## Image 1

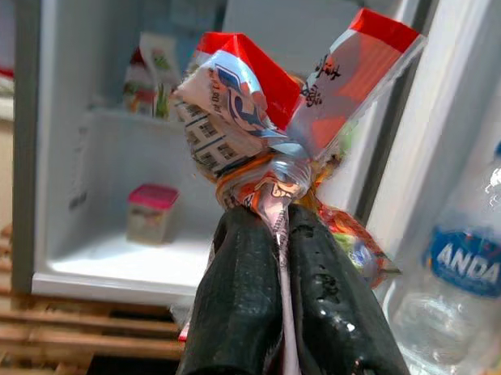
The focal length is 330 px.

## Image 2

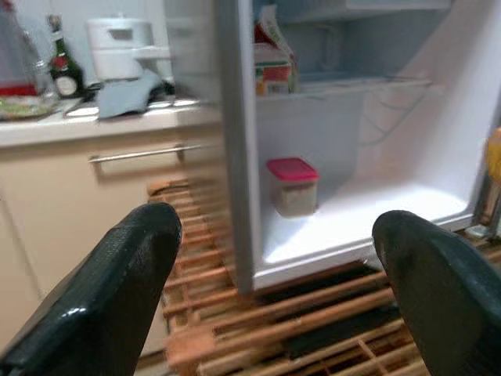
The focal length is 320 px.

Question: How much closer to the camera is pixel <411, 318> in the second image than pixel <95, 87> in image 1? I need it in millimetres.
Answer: 305 mm

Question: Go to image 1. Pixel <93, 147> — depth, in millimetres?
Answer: 414 mm

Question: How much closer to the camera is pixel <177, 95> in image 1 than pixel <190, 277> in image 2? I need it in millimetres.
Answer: 341 mm

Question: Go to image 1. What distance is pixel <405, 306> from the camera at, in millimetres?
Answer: 270 mm

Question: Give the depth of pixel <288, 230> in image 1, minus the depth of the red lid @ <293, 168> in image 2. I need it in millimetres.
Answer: -424 mm

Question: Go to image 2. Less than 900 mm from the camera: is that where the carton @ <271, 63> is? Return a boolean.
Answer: true

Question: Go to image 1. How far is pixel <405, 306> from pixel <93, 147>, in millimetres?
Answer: 387 mm

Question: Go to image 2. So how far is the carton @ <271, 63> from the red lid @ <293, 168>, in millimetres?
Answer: 161 mm

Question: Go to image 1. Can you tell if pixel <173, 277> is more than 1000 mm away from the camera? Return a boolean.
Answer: false

